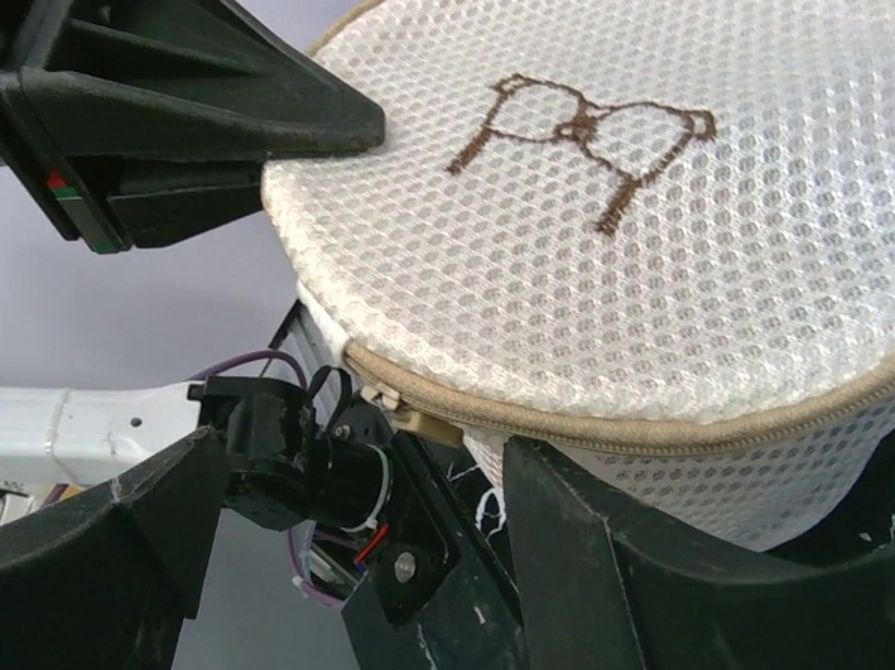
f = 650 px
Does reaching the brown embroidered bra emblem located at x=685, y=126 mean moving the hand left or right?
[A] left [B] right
B
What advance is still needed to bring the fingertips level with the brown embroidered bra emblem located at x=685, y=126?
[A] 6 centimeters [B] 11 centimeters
A
